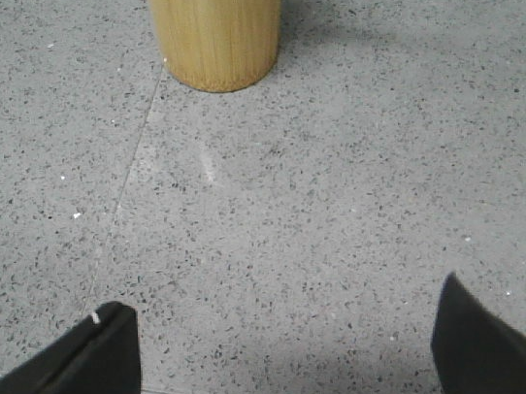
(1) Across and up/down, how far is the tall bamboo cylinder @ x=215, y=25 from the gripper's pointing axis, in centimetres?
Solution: left by 4 centimetres, then up by 7 centimetres
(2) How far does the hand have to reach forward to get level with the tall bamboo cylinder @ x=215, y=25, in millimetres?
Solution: about 183 millimetres
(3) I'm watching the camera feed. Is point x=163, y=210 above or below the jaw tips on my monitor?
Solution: above
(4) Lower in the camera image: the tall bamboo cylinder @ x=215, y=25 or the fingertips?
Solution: the fingertips
